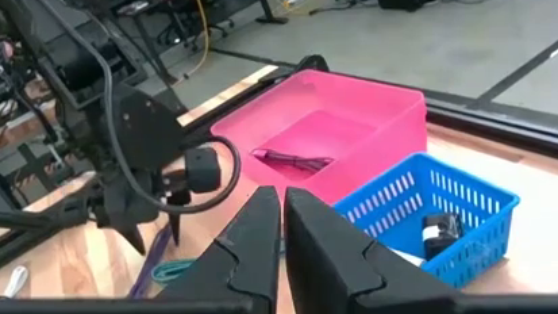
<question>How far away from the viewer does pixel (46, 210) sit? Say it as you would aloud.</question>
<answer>Twenty-eight inches.</answer>
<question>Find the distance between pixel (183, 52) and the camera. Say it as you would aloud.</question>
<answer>One hundred seventy-eight inches.</answer>
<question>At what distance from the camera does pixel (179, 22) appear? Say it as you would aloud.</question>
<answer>One hundred seventy-four inches.</answer>
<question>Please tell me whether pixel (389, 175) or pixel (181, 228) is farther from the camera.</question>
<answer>Pixel (181, 228).</answer>
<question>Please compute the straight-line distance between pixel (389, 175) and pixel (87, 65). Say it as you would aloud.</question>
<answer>Twelve inches.</answer>
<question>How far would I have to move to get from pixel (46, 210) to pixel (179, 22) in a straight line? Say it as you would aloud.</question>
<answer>One hundred fifty-nine inches.</answer>
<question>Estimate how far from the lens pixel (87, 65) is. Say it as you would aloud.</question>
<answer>Sixteen inches.</answer>
